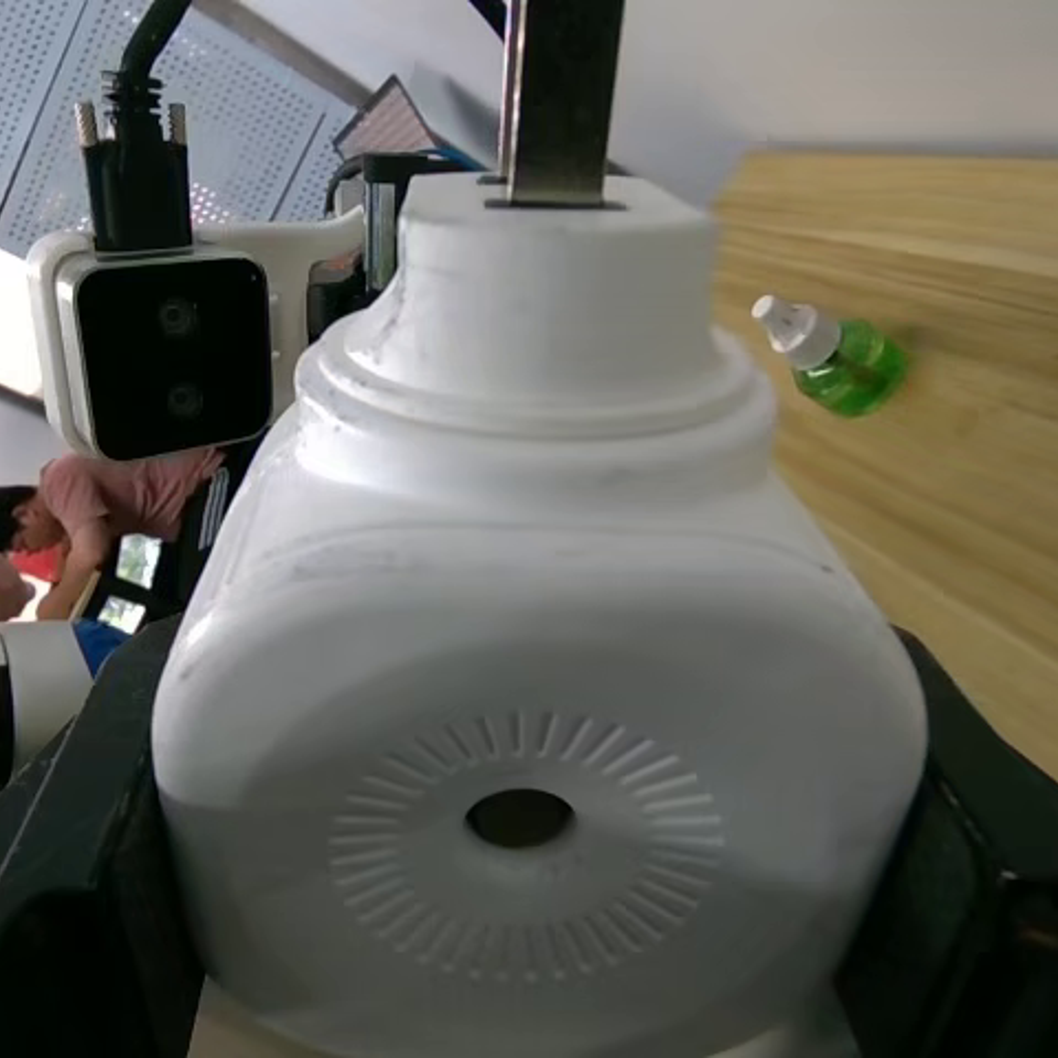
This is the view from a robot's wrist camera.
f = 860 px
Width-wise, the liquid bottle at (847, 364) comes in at 0.040 metres.
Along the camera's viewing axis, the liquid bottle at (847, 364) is 0.460 metres out.
